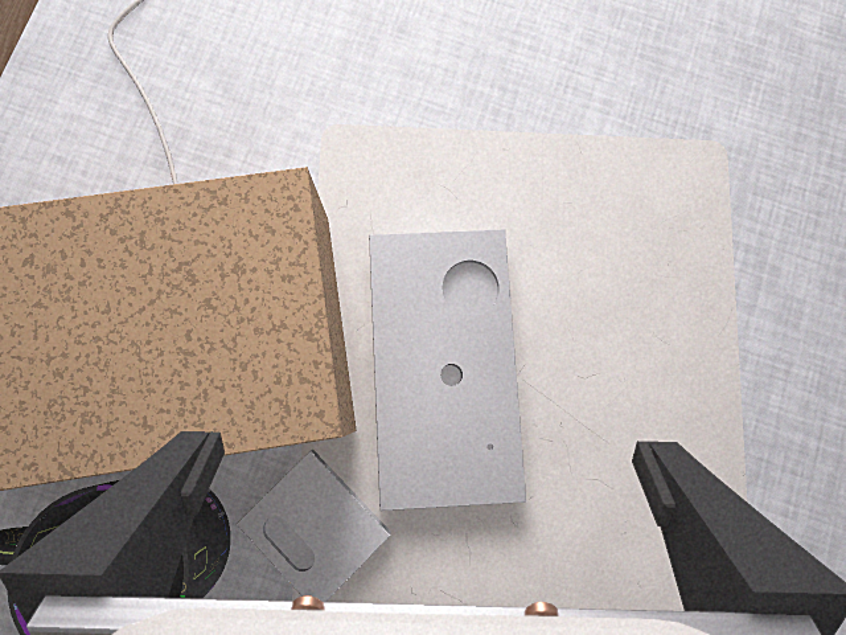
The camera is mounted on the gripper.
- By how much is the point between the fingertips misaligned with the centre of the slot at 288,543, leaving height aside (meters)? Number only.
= 0.10
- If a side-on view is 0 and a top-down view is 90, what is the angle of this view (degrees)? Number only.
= 81
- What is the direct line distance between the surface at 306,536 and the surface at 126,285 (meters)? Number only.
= 0.18
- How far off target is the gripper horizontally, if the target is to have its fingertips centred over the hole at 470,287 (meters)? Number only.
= 0.09
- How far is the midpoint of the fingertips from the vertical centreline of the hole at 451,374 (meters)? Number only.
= 0.04
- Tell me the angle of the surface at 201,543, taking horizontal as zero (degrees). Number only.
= 89
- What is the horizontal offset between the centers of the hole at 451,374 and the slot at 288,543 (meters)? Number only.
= 0.14
